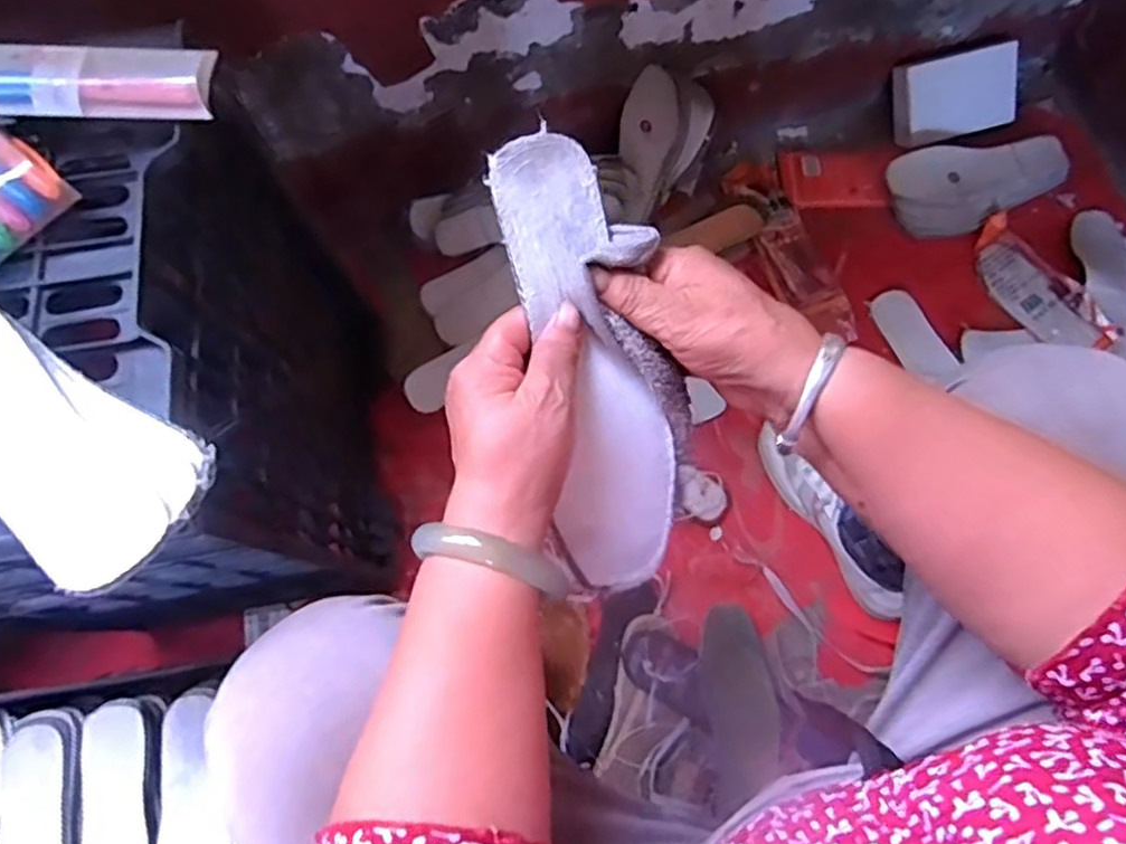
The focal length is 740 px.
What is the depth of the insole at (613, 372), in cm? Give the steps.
Edges: (555, 132), (639, 586)
Actual span ≈ 23.4 cm
Span in pixels = √((639 - 555)² + (586 - 132)²) = 462 px
Distance from the camera = focal length · actual span / span in pixels = 740 · 23.4 / 462 = 37.5 cm
